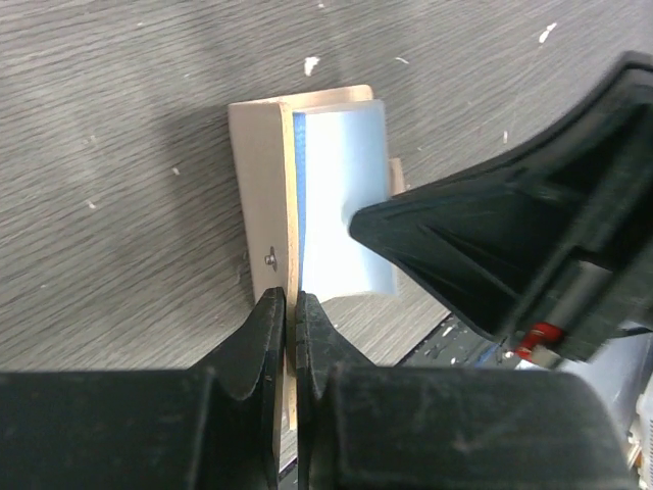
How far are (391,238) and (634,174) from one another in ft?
0.30

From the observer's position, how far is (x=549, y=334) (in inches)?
6.29

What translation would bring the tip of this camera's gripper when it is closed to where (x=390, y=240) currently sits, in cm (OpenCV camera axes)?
(4.2, -2.1, 4.8)

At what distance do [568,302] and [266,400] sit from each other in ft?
0.36

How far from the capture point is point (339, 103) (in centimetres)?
21.9

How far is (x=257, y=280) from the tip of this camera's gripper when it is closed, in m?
0.04

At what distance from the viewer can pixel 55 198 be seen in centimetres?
14.6

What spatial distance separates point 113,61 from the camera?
0.15 m

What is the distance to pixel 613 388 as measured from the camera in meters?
0.62

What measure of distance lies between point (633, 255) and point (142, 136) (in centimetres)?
16.7

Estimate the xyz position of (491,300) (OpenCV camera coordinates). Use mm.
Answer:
(66, 22, 181)

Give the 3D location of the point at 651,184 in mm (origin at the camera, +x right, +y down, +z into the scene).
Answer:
(92, -17, 131)

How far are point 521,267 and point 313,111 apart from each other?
106 millimetres

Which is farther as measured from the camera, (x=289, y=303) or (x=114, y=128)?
(x=114, y=128)

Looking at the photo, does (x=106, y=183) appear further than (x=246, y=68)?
No

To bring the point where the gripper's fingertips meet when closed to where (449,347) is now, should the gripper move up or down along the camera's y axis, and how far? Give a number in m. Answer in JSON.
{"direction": "down", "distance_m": 0.057}

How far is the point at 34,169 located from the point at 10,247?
0.03m

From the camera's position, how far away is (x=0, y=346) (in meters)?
0.14

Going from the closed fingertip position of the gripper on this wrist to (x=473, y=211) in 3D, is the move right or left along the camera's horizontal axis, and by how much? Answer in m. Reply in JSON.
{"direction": "right", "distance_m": 0.069}

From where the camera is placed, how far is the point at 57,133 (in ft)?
0.47

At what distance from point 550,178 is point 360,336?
14.9cm

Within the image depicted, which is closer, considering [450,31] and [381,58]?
[381,58]

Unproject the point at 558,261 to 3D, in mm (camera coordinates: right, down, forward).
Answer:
(76, 6, 150)

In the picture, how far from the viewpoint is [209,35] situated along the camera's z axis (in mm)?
172

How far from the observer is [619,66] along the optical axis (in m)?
0.15

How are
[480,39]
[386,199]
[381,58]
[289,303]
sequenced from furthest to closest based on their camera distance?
1. [480,39]
2. [381,58]
3. [386,199]
4. [289,303]

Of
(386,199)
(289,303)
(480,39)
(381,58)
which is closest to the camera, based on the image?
(289,303)
